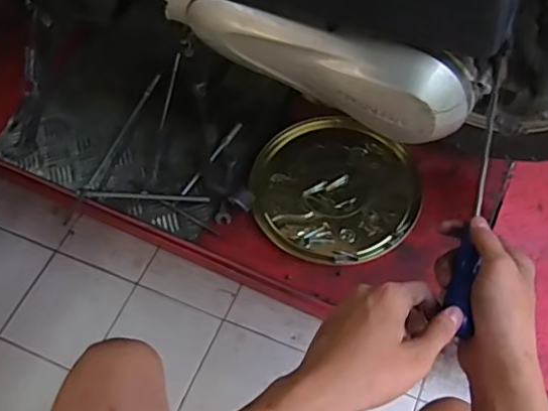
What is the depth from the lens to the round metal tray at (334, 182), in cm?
88.4
